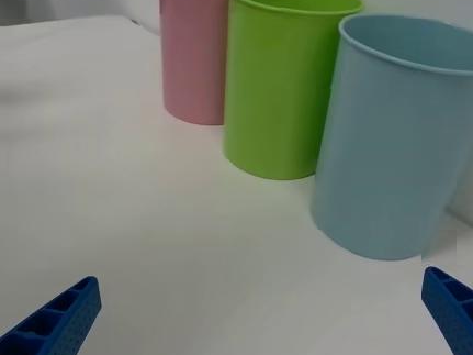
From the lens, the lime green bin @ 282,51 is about 48 cm away.
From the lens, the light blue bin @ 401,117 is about 38 cm away.
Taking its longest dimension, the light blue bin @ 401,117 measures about 26 cm.
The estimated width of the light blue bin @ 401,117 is 14 cm.
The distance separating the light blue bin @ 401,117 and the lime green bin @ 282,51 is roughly 16 cm.
